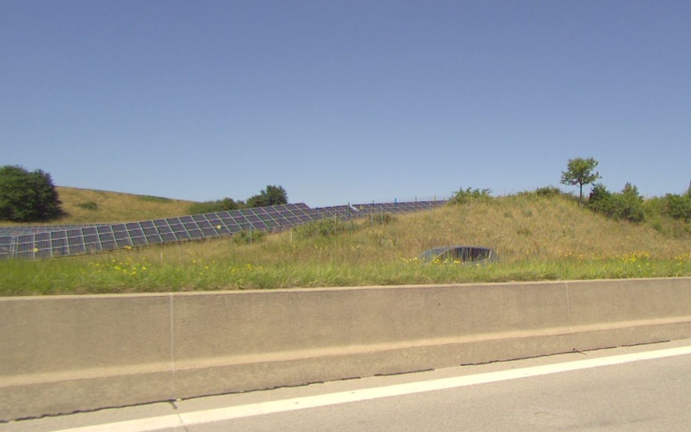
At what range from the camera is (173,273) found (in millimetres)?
5928

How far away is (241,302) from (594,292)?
502 cm

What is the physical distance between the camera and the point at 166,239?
42582 mm

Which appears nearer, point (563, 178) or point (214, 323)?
point (214, 323)

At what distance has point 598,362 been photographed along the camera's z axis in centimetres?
632

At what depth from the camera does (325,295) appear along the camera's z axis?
19.6 ft

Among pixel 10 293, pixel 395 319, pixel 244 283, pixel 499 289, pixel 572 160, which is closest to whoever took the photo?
pixel 10 293

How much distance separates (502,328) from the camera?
22.7ft

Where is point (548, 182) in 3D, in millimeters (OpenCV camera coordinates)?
(20878, -3288, 55909)

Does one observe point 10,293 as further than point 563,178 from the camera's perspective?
No

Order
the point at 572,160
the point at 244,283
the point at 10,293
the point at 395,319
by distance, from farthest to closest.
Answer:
the point at 572,160 → the point at 395,319 → the point at 244,283 → the point at 10,293

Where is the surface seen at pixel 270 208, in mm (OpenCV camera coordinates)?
(-6768, -657, 52752)

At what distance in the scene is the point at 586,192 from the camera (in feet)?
180

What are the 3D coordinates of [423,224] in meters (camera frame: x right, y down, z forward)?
(5.73, 0.60, 40.64)

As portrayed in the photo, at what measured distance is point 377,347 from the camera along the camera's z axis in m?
6.06

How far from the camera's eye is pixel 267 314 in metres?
5.70

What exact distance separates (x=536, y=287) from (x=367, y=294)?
8.28 feet

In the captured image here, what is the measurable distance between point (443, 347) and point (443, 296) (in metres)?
0.59

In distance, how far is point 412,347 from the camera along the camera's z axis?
20.5 feet

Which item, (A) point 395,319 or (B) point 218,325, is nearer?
(B) point 218,325

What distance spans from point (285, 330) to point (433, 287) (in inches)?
73.6

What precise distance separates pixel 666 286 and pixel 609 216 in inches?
1934

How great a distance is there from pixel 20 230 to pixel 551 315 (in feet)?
157
